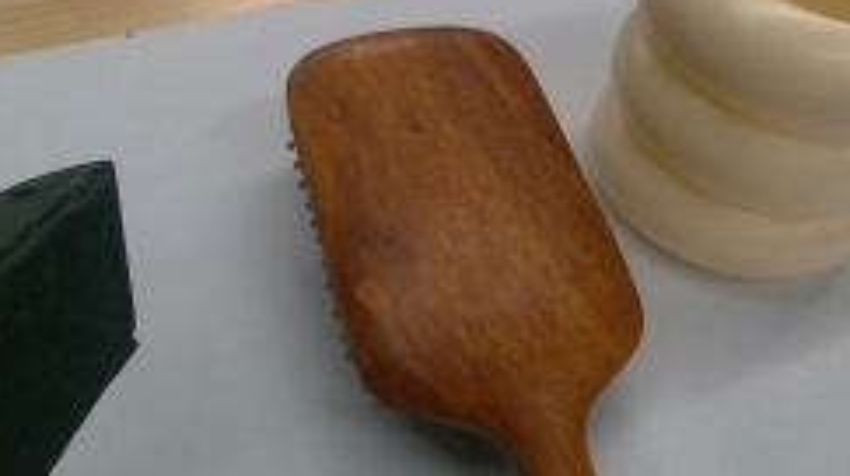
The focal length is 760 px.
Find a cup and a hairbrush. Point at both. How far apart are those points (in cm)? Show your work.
Cup: pixel (802, 71), depth ≈ 19.5 cm
Hairbrush: pixel (466, 246), depth ≈ 20.6 cm
Offset in the image plane ≈ 9.7 cm
Depth offset = 20.6 − 19.5 = 1.1 cm
Straight-line distance = √(offset in the image plane² + depth offset²) = √(9.7² + 1.1²) = 9.8 cm
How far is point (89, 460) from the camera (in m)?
0.204
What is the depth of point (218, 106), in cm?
30.0
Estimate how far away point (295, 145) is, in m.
0.232
